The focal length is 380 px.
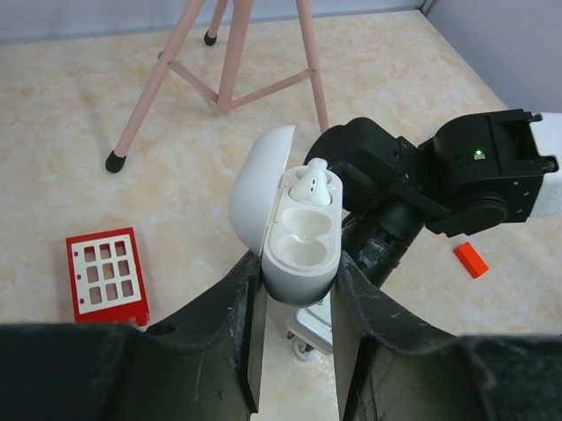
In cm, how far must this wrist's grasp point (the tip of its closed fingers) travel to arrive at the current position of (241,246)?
32.6

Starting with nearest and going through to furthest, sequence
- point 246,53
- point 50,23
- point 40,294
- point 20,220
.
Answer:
1. point 40,294
2. point 20,220
3. point 50,23
4. point 246,53

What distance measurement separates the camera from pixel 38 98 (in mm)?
498

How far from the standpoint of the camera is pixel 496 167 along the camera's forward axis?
25.4 centimetres

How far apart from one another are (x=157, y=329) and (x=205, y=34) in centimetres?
64.5

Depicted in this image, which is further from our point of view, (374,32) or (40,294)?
(374,32)

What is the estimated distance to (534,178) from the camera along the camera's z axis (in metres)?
0.245

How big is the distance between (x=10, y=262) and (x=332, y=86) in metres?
0.536

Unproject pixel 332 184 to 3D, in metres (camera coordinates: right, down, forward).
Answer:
(0.019, -0.010, 0.139)

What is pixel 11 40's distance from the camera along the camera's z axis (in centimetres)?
54.1

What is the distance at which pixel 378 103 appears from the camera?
68.2cm

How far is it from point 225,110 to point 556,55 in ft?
2.278

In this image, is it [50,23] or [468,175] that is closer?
[468,175]

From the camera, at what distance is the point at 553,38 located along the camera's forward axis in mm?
735

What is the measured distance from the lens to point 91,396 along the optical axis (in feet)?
0.105

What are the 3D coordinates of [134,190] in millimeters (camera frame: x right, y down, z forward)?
(-178, -24, 469)

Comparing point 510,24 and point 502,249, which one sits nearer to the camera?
point 502,249

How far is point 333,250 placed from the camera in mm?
116

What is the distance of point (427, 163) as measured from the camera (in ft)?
1.014

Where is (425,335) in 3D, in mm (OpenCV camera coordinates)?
(27, 23, 69)

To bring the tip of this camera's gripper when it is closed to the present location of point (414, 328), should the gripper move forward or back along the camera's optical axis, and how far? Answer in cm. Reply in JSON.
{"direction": "back", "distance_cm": 7.6}

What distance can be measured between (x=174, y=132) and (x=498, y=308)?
520 mm

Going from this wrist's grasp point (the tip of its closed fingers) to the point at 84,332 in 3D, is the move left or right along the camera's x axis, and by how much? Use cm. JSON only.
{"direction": "left", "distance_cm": 2.4}

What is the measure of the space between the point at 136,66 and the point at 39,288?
1.135 ft

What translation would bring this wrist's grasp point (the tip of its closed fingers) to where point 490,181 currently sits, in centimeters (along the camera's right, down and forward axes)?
(13.8, -4.0, 10.4)

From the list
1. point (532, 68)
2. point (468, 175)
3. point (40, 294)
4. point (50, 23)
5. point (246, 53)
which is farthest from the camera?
point (532, 68)

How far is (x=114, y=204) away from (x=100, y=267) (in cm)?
9.9
